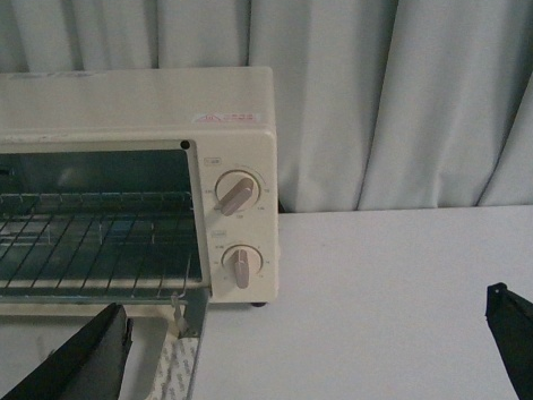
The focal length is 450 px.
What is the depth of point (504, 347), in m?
0.095
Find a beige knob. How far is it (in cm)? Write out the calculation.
Location: (238, 189)
Edges: (228, 172), (244, 209)
Span in pixels = √((244 − 228)² + (209 − 172)²) = 40 px
Actual span ≈ 3.1 cm
Depth = focal length × actual span / span in pixels = 450 × 3.1 / 40 = 34.9 cm
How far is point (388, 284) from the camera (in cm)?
48.3
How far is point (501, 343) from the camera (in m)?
0.096
